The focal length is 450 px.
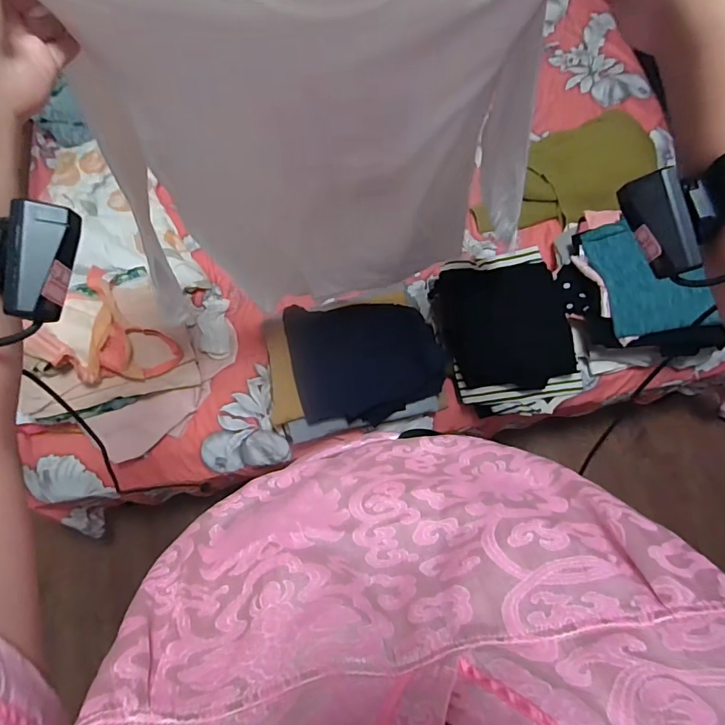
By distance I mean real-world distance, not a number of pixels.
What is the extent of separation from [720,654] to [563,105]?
1289 millimetres

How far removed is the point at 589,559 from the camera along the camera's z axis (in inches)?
9.86

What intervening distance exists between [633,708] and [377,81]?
19.47 inches

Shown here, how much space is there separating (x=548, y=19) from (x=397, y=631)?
152.8 centimetres

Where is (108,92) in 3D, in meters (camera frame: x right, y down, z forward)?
(-0.236, -0.251, 0.418)

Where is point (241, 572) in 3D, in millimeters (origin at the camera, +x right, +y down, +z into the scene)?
(-74, 130, 277)

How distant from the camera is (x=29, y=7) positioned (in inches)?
13.08

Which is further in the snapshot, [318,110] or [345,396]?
[345,396]

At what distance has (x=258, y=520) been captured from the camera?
12.54 inches

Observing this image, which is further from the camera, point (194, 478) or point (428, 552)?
point (194, 478)

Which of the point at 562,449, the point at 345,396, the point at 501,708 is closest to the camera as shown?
the point at 501,708

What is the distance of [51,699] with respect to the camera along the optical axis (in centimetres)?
21.8

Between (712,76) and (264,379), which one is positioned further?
(264,379)

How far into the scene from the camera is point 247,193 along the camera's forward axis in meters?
0.58

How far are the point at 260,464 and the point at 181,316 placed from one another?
0.40 metres

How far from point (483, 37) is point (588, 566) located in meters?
0.42

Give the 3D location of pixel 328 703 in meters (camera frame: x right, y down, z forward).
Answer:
(-0.015, 0.150, 0.199)

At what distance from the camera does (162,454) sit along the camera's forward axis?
0.99 m

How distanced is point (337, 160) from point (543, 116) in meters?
0.87

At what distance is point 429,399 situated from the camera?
3.119 ft

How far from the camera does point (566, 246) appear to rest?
0.97m

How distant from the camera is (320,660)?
0.708ft

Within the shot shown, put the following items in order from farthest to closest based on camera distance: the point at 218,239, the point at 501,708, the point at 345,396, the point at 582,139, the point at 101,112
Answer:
the point at 582,139, the point at 345,396, the point at 218,239, the point at 101,112, the point at 501,708
